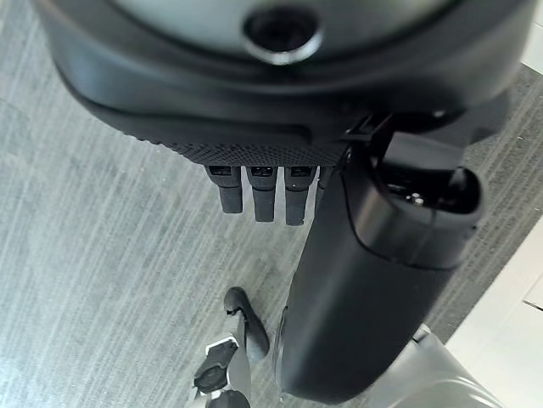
**closest to cam between point x=42, y=163 and point x=251, y=99?**
point x=251, y=99

**the depth at point x=369, y=258 in centimeters? Roughly is fine. Leave out the unit.**
7

**Tell me how far into the scene point x=424, y=250 sits, measured from the camera. In centimeters, please. Roughly is fine. Leave out the unit.**
6

